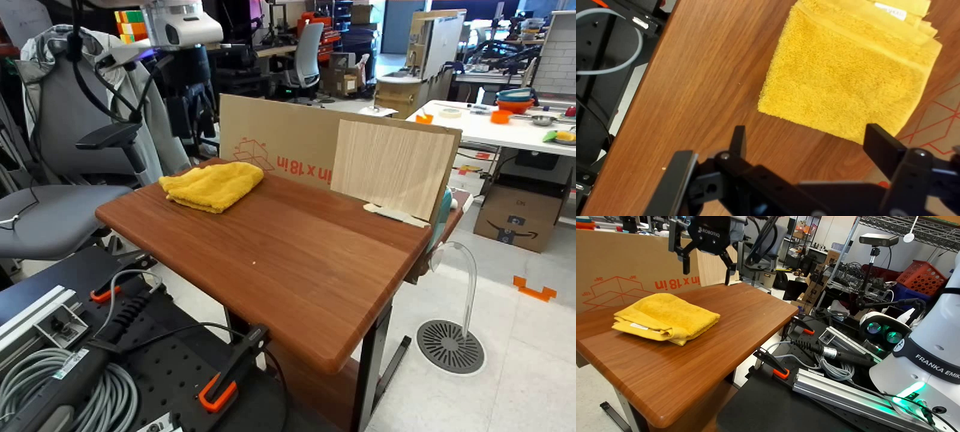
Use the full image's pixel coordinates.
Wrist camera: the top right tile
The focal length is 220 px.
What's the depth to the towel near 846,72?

27.4 cm

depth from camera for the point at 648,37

29.2 cm

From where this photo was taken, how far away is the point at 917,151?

11.7 cm

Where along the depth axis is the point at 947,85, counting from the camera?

30.5 cm

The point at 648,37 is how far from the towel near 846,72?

26.1 cm

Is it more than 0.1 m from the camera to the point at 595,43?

Yes

